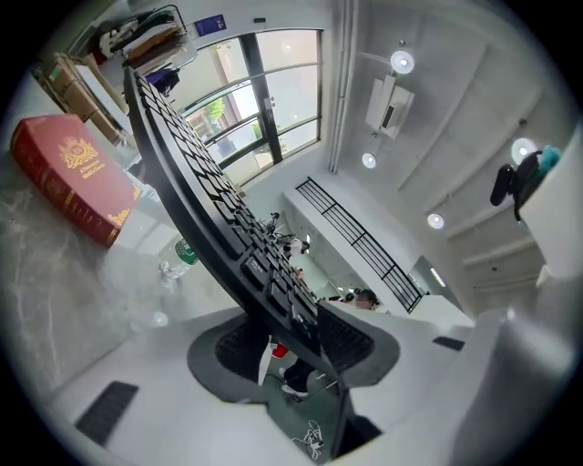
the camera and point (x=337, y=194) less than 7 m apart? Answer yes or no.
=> Yes.
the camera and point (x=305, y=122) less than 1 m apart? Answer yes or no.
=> No.
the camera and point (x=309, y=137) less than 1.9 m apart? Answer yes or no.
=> No.
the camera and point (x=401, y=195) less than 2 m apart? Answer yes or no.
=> No.
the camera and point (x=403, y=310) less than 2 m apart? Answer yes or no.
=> No.
